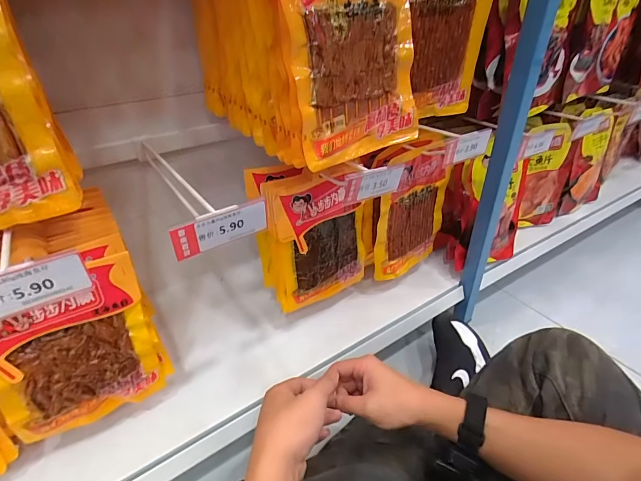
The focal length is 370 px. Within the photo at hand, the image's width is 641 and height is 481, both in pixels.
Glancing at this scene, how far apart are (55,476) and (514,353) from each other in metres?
0.638

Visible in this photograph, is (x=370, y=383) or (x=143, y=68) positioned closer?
(x=370, y=383)

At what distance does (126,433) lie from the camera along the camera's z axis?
1.694 feet

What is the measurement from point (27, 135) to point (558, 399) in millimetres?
626

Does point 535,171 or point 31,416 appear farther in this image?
point 535,171

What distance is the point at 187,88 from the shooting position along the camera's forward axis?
628 mm

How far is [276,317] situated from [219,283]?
0.161 meters

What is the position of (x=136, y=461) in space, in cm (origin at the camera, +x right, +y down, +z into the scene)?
(-24.7, 29.6, 48.8)

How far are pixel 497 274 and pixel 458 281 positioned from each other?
12.5 cm

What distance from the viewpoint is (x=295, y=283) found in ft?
2.009

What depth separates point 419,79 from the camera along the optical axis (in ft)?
1.843

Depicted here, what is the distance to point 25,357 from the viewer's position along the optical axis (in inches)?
15.47

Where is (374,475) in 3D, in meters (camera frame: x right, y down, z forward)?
(0.064, 0.277, 0.430)

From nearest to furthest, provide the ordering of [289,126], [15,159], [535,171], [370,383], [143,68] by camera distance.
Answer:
[15,159], [289,126], [370,383], [143,68], [535,171]

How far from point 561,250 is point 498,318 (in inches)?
14.22

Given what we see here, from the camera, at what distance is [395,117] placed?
1.582 ft

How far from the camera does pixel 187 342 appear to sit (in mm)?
628

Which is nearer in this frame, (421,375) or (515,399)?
(515,399)

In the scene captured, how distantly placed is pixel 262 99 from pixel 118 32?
0.301 metres

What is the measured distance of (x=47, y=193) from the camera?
338mm

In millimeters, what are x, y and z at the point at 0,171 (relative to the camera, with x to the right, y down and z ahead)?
(-271, -59, 309)

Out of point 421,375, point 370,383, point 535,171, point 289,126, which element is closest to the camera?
point 289,126

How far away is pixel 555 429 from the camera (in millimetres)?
394
